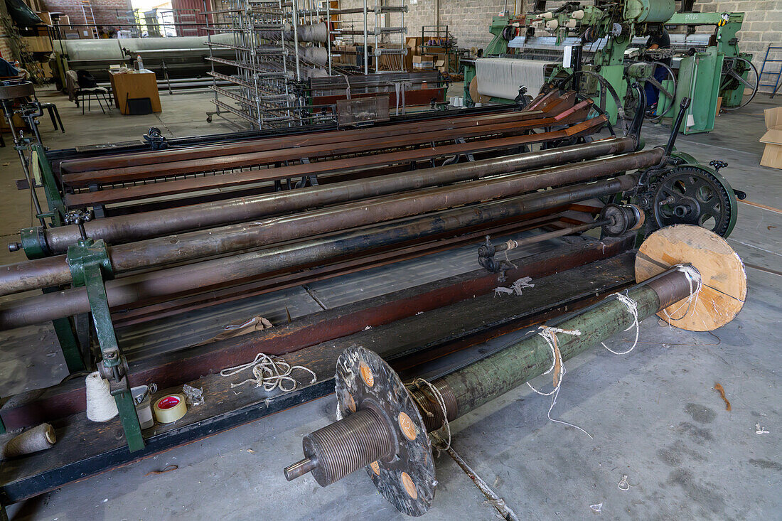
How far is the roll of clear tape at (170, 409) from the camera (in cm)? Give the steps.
Opposite edges: (153, 408), (187, 408)
Actual size ≈ 11.4 cm
Size in pixels = 187 - 153 = 34 px
Focal length ≈ 490 px
Depth = focal length × actual size / size in pixels = 490 × 11.4 / 34 = 164.3 cm
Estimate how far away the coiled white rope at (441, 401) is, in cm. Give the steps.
Opposite edges: (419, 377), (450, 449)
Actual size ≈ 23.9 cm
Size in pixels = √((450 - 419)² + (449 - 377)²) = 78 px
Depth = focal length × actual size / size in pixels = 490 × 23.9 / 78 = 150.1 cm
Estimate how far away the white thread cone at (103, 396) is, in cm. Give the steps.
Opposite edges: (89, 374), (105, 422)
Actual size ≈ 16.7 cm
Size in pixels = √((105 - 89)² + (422 - 374)²) = 51 px
Depth = focal length × actual size / size in pixels = 490 × 16.7 / 51 = 160.5 cm
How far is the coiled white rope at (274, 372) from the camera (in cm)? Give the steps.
Opposite edges: (220, 371), (317, 379)
Actual size ≈ 37.5 cm
Size in pixels = √((317 - 220)² + (379 - 371)²) = 97 px
Depth = focal length × actual size / size in pixels = 490 × 37.5 / 97 = 189.4 cm
